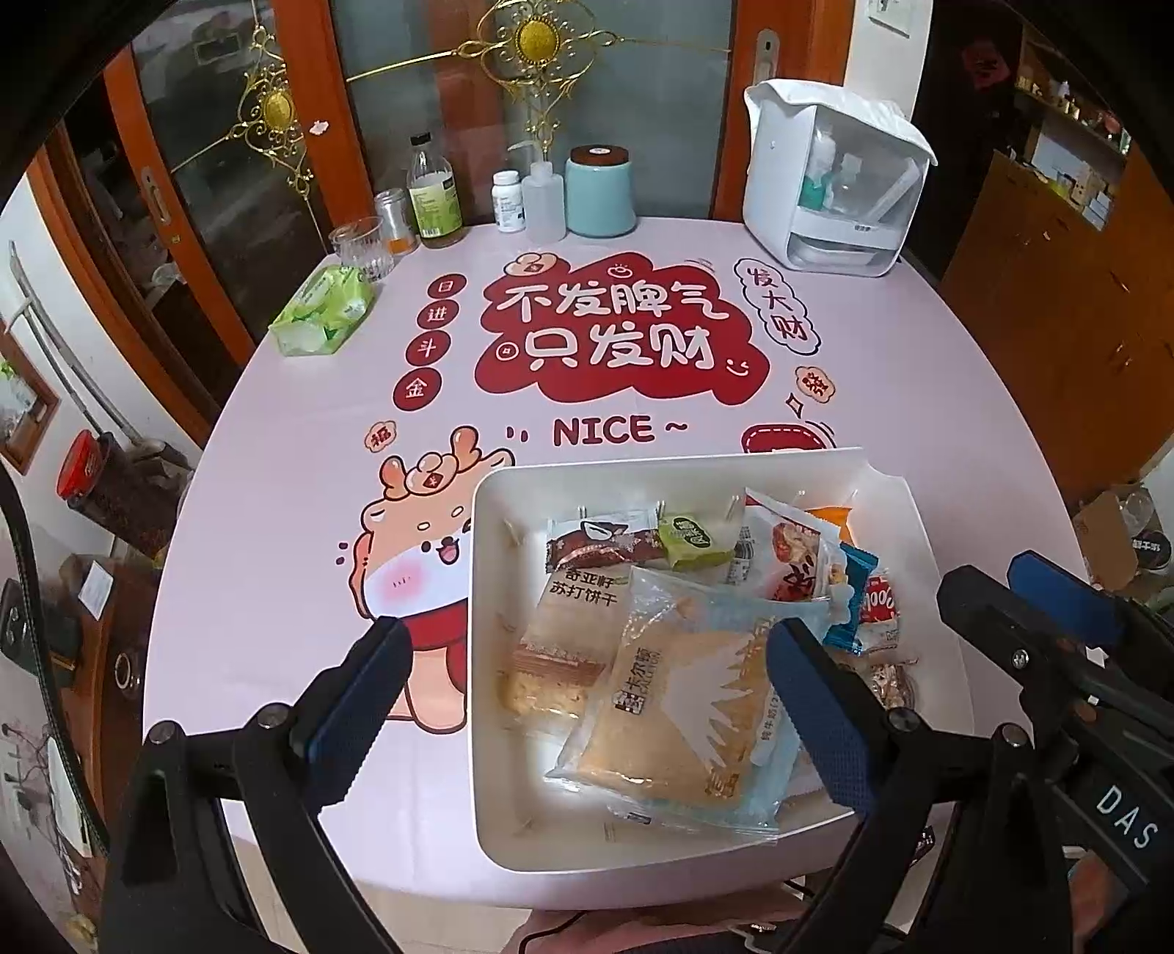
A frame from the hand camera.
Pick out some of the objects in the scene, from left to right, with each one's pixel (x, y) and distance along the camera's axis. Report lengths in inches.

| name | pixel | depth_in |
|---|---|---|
| green snack packet | [329, 307] | 19.1 |
| glass bottle | [431, 180] | 20.2 |
| white plastic tray | [523, 822] | 9.4 |
| clear pump bottle | [543, 190] | 20.8 |
| packaged bread | [574, 632] | 10.6 |
| teal canister | [599, 192] | 21.1 |
| green snack packet | [687, 546] | 11.9 |
| packaged bread | [687, 723] | 8.3 |
| blue snack packet | [861, 563] | 10.3 |
| red snack packet | [878, 629] | 10.4 |

